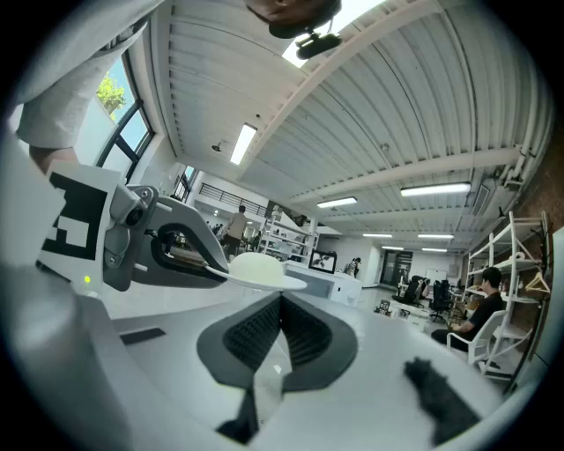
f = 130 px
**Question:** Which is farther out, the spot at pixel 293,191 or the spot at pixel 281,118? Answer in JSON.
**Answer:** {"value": "spot at pixel 293,191"}

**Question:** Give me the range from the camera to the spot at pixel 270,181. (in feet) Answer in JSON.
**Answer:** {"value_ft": 11.7}

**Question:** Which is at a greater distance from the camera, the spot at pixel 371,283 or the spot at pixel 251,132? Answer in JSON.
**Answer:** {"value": "spot at pixel 371,283"}

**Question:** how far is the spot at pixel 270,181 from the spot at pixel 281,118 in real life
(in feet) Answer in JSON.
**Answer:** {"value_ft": 7.1}

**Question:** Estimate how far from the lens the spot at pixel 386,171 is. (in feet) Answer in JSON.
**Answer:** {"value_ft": 6.3}

